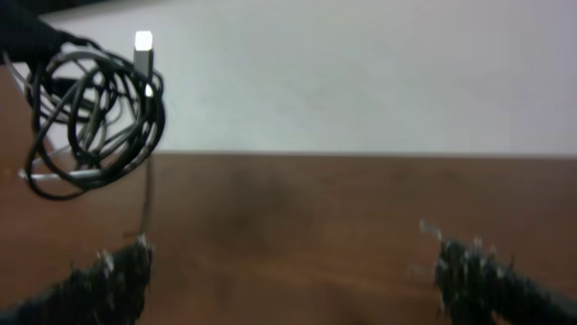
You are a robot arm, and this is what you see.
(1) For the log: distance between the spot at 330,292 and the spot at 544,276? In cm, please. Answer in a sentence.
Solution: In the real scene, the spot at 330,292 and the spot at 544,276 are separated by 24.1 centimeters, point to point.
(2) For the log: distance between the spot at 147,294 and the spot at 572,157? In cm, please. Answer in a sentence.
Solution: In the real scene, the spot at 147,294 and the spot at 572,157 are separated by 73.6 centimeters, point to point.
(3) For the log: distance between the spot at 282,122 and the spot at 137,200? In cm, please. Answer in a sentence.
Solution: In the real scene, the spot at 282,122 and the spot at 137,200 are separated by 34.8 centimeters, point to point.
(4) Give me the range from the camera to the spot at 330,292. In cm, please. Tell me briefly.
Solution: The spot at 330,292 is at a depth of 34.8 centimeters.
